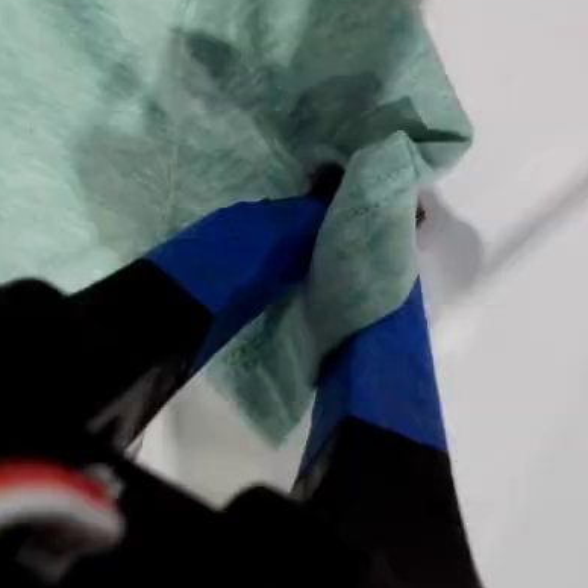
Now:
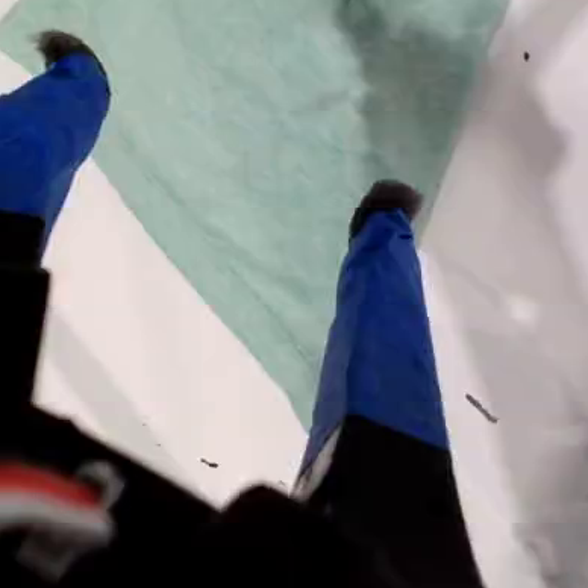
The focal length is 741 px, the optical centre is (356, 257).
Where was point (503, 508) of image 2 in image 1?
out of view
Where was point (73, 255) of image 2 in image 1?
out of view
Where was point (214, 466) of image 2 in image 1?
out of view
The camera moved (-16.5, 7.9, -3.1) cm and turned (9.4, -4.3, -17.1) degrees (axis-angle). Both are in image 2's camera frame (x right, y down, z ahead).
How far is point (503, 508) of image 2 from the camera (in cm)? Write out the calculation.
Match in image 1: out of view, so can't triangulate
Depth ≈ 30.8 cm
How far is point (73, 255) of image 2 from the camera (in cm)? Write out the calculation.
Match in image 1: out of view, so can't triangulate
Depth ≈ 40.3 cm
